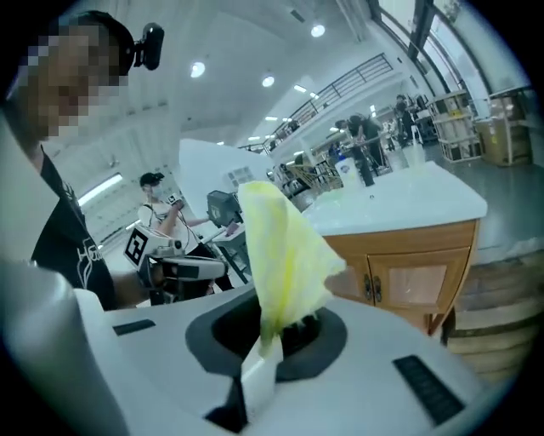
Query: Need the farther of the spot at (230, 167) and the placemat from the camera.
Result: I don't see any placemat in this image.
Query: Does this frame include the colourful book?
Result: no
